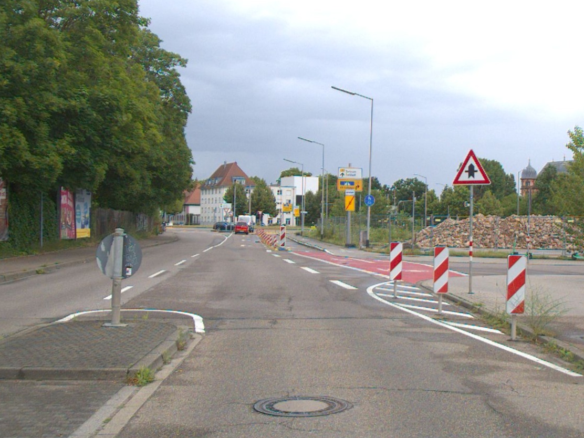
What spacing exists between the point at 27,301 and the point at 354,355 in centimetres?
871

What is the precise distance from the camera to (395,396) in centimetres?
733

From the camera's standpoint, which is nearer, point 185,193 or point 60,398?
point 60,398

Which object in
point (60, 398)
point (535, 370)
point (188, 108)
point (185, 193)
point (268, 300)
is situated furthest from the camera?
point (185, 193)

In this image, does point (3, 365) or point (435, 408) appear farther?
point (3, 365)

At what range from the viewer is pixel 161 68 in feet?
206

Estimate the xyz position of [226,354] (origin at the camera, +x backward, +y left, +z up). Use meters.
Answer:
(-9.82, 0.75, -1.49)

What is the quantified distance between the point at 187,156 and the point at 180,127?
2238mm

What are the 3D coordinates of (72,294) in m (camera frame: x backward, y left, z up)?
(-17.67, 4.47, -1.48)

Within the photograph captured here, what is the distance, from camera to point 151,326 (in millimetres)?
11261

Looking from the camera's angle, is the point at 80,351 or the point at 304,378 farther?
the point at 80,351

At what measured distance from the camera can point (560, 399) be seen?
7.13 m

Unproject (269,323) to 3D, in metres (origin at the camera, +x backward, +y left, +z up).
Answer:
(-13.01, 0.34, -1.52)

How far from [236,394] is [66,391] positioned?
1.53m

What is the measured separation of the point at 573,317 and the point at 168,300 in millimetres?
7490

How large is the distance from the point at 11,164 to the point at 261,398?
68.5 feet

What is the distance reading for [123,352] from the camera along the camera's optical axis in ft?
29.8

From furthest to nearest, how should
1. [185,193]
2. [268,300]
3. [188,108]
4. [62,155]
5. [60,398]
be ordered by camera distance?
[185,193]
[188,108]
[62,155]
[268,300]
[60,398]

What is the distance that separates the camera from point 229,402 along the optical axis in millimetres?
7136

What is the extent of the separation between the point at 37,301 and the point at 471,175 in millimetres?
9122

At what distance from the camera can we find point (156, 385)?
26.1 ft

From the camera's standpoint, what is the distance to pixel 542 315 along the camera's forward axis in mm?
13392

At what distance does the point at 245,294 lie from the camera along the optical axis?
17970 millimetres
